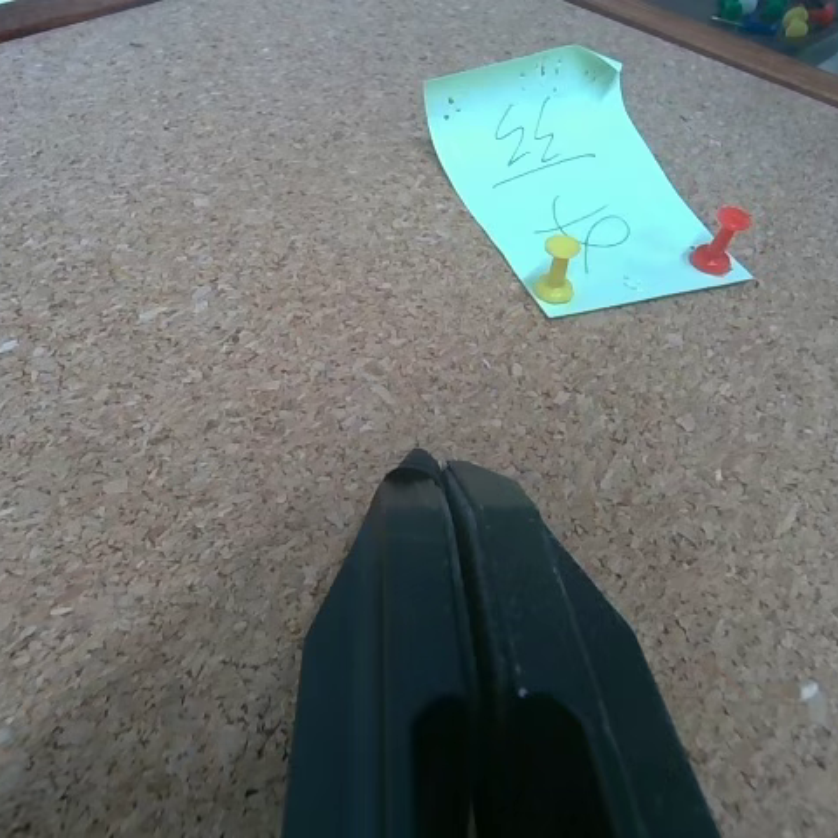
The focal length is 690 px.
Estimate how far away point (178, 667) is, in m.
0.087
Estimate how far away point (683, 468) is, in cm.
11.3
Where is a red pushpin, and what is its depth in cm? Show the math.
Position in the image: (709, 257)
Endpoints: (705, 271), (737, 208)
Apparent span = sqrt((737 - 705)^2 + (271 - 208)^2) = 71 px
Actual span ≈ 1.5 cm
Depth = focal length * actual span / apparent span = 690 * 1.5 / 71 = 14.6 cm
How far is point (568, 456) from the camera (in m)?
0.113
